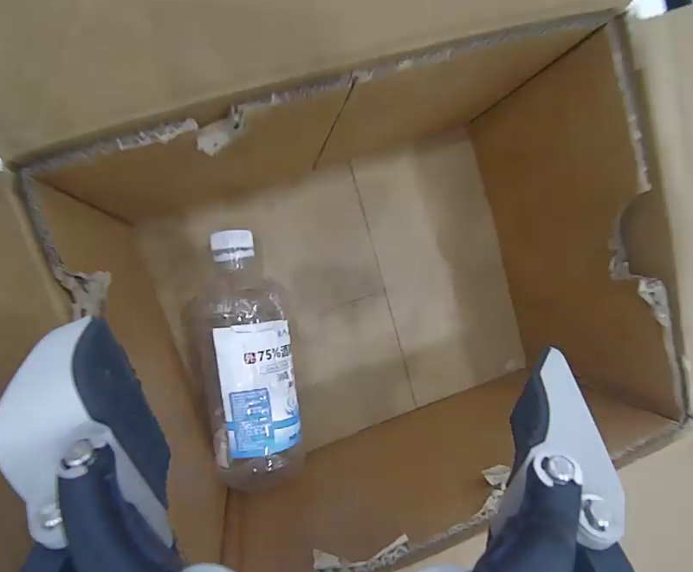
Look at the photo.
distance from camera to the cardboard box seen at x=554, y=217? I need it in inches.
12.0 inches.
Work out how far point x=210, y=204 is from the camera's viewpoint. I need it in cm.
It's about 32.3 centimetres away.
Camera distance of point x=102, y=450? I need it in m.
Maybe 0.077 metres.
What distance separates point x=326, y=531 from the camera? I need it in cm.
I'd say 22.9 centimetres.
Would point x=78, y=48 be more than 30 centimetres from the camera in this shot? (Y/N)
N
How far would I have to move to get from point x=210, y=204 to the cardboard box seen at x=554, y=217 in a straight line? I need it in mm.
That's roughly 255 millimetres.
